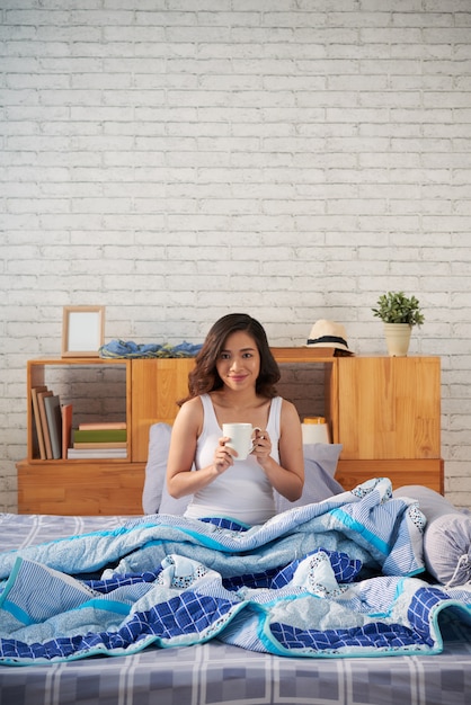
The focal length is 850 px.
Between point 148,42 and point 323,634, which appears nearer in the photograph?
point 323,634

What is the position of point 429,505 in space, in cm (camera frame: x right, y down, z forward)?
(52, 41, 228)

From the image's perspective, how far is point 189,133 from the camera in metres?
4.11

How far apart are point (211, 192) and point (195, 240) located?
0.81 ft

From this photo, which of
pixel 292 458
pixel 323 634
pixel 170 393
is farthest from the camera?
pixel 170 393

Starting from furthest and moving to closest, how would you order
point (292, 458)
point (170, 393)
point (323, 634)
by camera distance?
point (170, 393) → point (292, 458) → point (323, 634)

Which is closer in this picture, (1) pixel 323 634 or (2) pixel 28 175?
(1) pixel 323 634

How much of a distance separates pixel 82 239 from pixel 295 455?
1920mm

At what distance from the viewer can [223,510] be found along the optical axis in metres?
2.46

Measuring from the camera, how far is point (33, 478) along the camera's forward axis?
12.1 feet

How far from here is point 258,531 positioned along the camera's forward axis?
80.4 inches

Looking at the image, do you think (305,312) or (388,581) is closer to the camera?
(388,581)

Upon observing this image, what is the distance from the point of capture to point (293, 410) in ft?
8.85

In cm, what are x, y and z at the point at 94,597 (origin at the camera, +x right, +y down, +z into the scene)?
(-29, 50, 175)

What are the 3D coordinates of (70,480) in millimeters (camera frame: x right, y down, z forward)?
(-715, 554, 3703)

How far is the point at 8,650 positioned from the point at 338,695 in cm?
58

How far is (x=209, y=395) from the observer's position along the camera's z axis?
2.67 meters

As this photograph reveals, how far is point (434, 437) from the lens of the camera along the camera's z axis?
374 centimetres

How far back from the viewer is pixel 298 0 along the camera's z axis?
4.11 m

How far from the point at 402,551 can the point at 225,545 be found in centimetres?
41

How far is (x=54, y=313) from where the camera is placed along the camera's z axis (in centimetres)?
410

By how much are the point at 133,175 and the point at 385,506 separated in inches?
99.7

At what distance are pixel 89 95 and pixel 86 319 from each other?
3.61 feet
